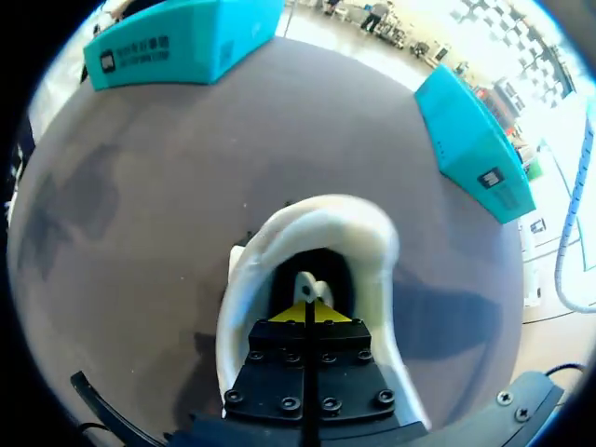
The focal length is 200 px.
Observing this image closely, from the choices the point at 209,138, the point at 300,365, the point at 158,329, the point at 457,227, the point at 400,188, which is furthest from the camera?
the point at 457,227

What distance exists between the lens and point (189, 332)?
123 millimetres

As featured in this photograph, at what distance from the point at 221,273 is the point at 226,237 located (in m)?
0.032

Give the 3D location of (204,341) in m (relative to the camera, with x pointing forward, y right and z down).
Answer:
(0.125, -0.088, 0.093)

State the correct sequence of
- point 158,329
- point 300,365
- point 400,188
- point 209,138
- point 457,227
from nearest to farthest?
point 300,365, point 158,329, point 209,138, point 400,188, point 457,227

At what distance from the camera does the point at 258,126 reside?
20.1 centimetres

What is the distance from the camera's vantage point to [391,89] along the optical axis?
0.353m

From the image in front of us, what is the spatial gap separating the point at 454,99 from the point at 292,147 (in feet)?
1.163

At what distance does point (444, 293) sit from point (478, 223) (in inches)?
8.36

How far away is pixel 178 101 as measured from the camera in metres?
0.179

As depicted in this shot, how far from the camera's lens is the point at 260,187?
0.180 metres

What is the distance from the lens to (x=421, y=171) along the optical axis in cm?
27.1

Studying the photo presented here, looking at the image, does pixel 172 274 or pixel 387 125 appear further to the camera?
pixel 387 125

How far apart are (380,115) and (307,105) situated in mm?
139

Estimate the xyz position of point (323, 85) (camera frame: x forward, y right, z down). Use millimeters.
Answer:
(268, 21, -245)

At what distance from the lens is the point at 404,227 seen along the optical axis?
222 millimetres

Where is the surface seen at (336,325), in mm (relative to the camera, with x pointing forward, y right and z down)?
(81, 12, 44)

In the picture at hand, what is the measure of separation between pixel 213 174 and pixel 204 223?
0.051m

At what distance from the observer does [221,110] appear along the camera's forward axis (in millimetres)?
193

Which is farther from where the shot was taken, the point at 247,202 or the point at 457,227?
the point at 457,227

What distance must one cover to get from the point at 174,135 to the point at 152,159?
0.128 feet

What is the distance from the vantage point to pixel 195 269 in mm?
141

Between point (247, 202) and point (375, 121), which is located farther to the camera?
point (375, 121)
